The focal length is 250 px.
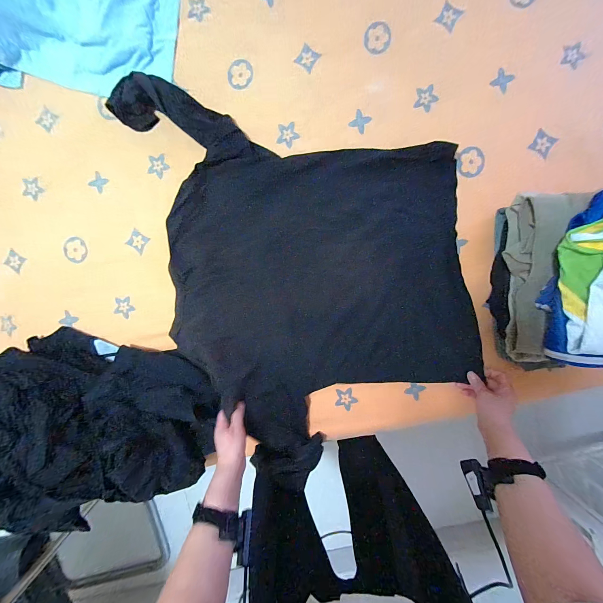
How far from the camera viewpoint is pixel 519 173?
530 millimetres

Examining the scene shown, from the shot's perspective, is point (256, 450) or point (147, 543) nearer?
point (256, 450)

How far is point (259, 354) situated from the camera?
1.853 feet

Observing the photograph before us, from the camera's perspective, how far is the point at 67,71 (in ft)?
1.793

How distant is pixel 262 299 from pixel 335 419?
0.321 m

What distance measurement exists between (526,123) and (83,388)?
1071 millimetres

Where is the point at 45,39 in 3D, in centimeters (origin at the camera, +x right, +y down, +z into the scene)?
(-53.3, -54.4, 52.9)

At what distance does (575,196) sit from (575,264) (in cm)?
11.3

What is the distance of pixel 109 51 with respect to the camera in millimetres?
544

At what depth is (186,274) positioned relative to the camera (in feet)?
1.812

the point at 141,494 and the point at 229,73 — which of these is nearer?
the point at 141,494

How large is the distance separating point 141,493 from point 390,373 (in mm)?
557

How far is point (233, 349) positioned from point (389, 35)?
73.3 cm

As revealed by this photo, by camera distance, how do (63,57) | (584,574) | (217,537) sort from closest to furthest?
(584,574)
(217,537)
(63,57)

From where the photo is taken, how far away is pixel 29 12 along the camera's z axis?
0.505 m

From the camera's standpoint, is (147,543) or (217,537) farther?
(147,543)

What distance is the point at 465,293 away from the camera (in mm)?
530

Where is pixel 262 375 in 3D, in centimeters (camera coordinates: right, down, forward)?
(-8.5, 16.4, 56.2)

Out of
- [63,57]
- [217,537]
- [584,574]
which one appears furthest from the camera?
[63,57]

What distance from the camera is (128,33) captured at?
0.535 meters

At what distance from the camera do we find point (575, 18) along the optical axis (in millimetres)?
504

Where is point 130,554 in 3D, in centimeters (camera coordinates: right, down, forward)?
(-88.2, 130.4, 131.4)

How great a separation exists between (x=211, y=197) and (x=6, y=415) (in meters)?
0.576
